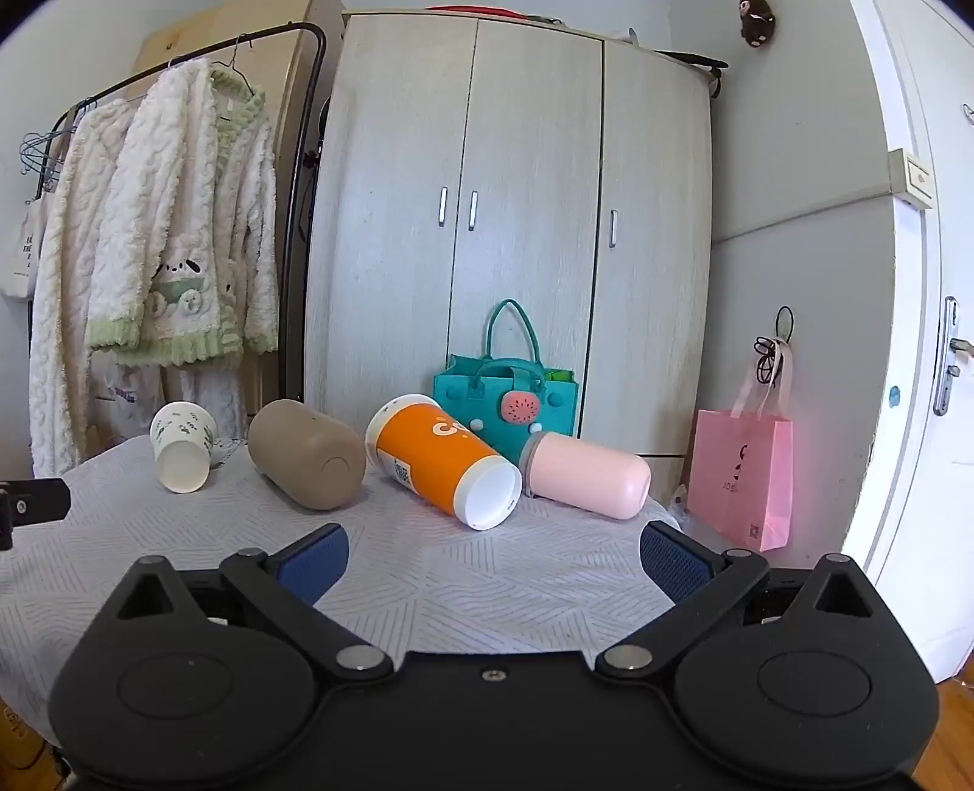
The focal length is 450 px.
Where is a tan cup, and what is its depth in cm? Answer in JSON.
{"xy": [307, 454], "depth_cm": 32.8}
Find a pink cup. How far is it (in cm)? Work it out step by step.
Location: (584, 465)
Edges: (520, 455), (647, 496)
Size in the image = √((647 - 520)² + (496 - 455)²) = 133 px
Actual size ≈ 12.1 cm
Distance = focal length · actual size / size in the image = 450 · 12.1 / 133 = 40.9 cm
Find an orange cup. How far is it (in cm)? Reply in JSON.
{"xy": [441, 459], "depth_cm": 35.6}
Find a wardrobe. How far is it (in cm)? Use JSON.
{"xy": [518, 213], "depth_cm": 102.5}
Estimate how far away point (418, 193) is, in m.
0.982
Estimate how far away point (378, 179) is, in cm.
95.8
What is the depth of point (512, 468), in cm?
35.3
